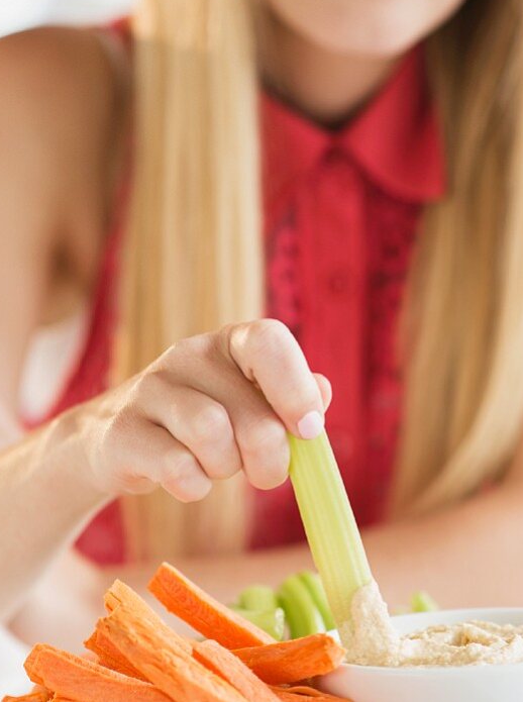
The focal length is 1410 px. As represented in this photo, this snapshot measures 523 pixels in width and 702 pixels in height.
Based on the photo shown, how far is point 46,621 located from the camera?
4.28 ft

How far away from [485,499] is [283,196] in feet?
1.64

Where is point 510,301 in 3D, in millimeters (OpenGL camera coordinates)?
(282, 56, -1596)

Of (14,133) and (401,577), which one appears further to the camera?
(14,133)

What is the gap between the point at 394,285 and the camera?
1.76m

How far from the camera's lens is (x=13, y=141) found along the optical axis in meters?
1.64

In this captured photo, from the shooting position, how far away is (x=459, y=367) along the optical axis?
5.53 feet

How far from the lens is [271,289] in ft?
5.71

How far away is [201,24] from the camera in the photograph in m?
1.61

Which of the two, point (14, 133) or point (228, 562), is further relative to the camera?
point (14, 133)

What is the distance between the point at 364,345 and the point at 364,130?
0.87 feet

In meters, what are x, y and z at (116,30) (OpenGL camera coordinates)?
(-0.18, 0.40, -1.80)

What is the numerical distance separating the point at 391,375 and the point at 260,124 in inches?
13.6

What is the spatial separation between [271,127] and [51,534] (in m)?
0.85

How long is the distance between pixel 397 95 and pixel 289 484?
1.64 ft

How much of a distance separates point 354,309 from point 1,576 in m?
0.79

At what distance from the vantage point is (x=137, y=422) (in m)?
0.82

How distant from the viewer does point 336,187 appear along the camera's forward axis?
174 cm

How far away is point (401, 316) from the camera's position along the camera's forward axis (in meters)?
1.74

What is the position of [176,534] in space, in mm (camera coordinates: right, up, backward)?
(-100, -214, -1643)

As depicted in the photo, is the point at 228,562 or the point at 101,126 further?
the point at 101,126
